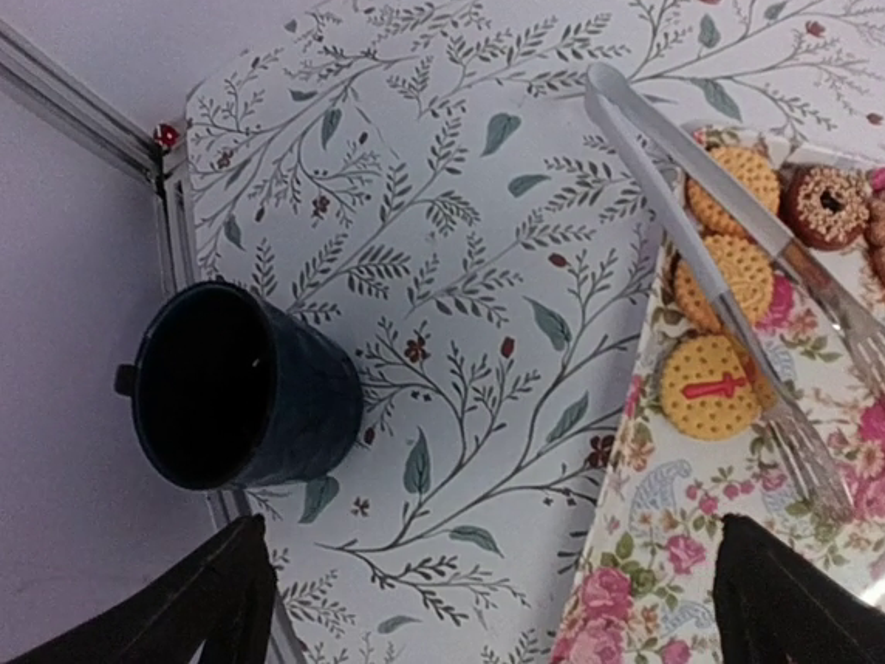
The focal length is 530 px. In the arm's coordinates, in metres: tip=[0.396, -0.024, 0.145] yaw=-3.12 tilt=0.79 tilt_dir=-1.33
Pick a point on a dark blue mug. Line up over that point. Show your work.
Dark blue mug: at (245, 400)
Going straight down, the gripper lands at: (562, 496)
Offset right in the picture: about -0.167 m
Offset up in the picture: about 0.045 m
Picture right, in the arm's axes = (cos(yaw), sin(yaw)) = (cos(-3.12), sin(-3.12)) = (-1.000, -0.022)
Picture up, in the arm's axes = (-sin(yaw), cos(yaw)) = (0.022, -1.000)
Move = offset right * picture right + offset up * picture up = -0.167 * (-1.000, -0.022) + 0.045 * (0.022, -1.000) = (0.168, -0.041) m
New position = tip + move = (0.396, -0.024) + (0.168, -0.041) = (0.564, -0.065) m
Distance to move = sqrt(0.168^2 + (-0.041)^2) = 0.173 m
Lined up already (within 0.02 m)? 0.173 >= 0.02, so no
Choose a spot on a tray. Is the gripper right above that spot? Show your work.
Tray: at (647, 559)
Going straight down, the gripper lands at: (562, 496)
Offset right in the picture: about 0.038 m
Offset up in the picture: about -0.031 m
Picture right, in the arm's axes = (cos(yaw), sin(yaw)) = (cos(-3.12), sin(-3.12)) = (-1.000, -0.022)
Picture up, in the arm's axes = (-sin(yaw), cos(yaw)) = (0.022, -1.000)
Move = offset right * picture right + offset up * picture up = 0.038 * (-1.000, -0.022) + (-0.031) * (0.022, -1.000) = (-0.039, 0.030) m
New position = tip + move = (0.396, -0.024) + (-0.039, 0.030) = (0.357, 0.006) m
Distance to move = sqrt((-0.039)^2 + 0.030^2) = 0.049 m
Lined up (within 0.02 m)? 0.049 >= 0.02, so no
